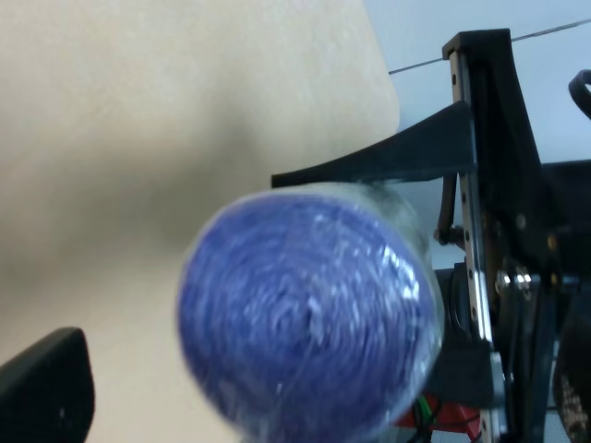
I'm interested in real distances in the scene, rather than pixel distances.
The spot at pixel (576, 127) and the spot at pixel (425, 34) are 9.1 inches apart.
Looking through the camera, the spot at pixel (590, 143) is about 27.7 inches away.
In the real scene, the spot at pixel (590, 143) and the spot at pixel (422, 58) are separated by 9.7 inches, point to point.
